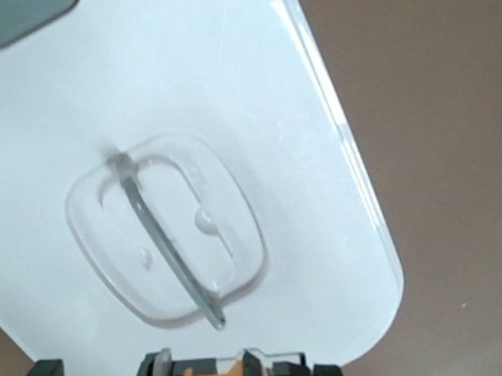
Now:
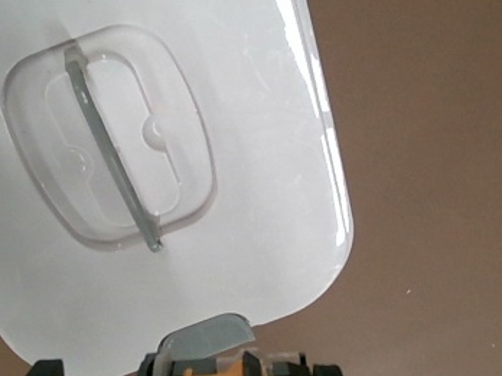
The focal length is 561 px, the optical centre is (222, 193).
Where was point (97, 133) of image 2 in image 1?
[154, 229]
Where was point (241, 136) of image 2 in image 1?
[286, 210]
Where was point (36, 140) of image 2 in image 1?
[100, 242]
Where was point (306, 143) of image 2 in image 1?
[348, 206]
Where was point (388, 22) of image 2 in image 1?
[409, 59]
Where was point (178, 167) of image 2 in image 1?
[231, 246]
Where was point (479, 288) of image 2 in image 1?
out of view
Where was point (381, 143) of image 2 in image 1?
[417, 171]
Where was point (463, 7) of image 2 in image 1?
[482, 33]
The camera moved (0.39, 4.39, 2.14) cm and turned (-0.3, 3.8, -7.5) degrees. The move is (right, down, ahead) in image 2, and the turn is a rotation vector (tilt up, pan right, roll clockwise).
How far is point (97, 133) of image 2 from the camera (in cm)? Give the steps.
Same point in image 1: (154, 229)
Lens distortion: small
Corrected for the turn = (154, 229) rotated by (0.3, -3.8, 7.5) degrees = (112, 215)
Shift in y = 215 − 133 = 82 px
Pixels from centre = 215 − 193 = 22 px
Depth = (focal length × move down − pixels from centre × move ahead) / shift = (561 × 4.39 − 22 × 2.14) / 82 = (2462.79 − 47.08) / 82 = 2415.71 / 82 = 29.5 cm
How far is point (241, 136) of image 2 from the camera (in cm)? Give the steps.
Same point in image 1: (286, 210)
Lens distortion: small
Corrected for the turn = (286, 210) rotated by (0.3, -3.8, 7.5) degrees = (246, 213)
Shift in y = 213 − 136 = 77 px
Pixels from centre = 213 − 193 = 20 px
Depth = (focal length × move down − pixels from centre × move ahead) / shift = (561 × 4.39 − 20 × 2.14) / 77 = (2462.79 − 42.8) / 77 = 2419.99 / 77 = 31.4 cm
